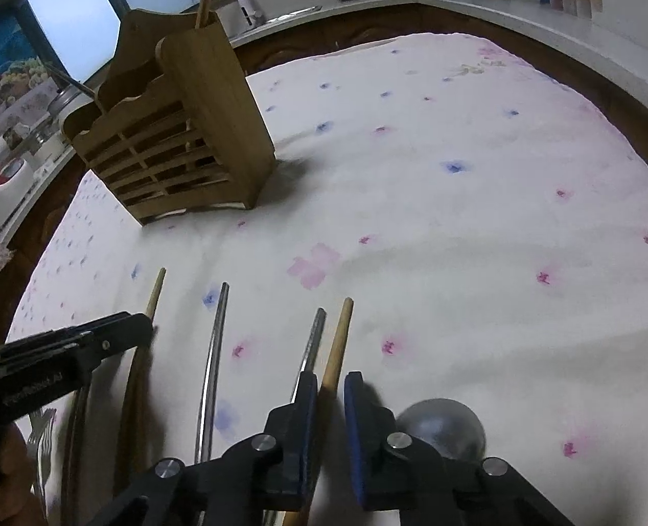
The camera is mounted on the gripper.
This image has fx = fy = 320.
Relative to the surface at x=214, y=408, how far back does the surface at x=142, y=103 sit in centimeters? Format: JSON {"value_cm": 3}
The surface at x=468, y=121 is less than 15 centimeters from camera, true? Format: JSON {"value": false}
What's the as-the-crow-flies distance from the wooden utensil holder near x=179, y=149 to the surface at x=244, y=207 in centimeters? Format: JSON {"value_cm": 7}
Give an estimate of the distance between the surface at x=142, y=103 and the surface at x=468, y=121. [centimeters] Format: JSON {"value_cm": 24}
what's the gap in depth from the surface at x=329, y=333 to the wooden utensil holder near x=179, y=149
[centimeters] Format: JSON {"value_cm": 5}
What's the range from the camera to the surface at x=244, y=207 in centimeters? Format: JSON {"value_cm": 23}
The surface at x=326, y=510 is less than 20 centimeters from camera, true? Format: JSON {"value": true}
Tell me the distance between the surface at x=326, y=510 and the surface at x=540, y=245. [centimeters] Format: JSON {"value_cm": 16}
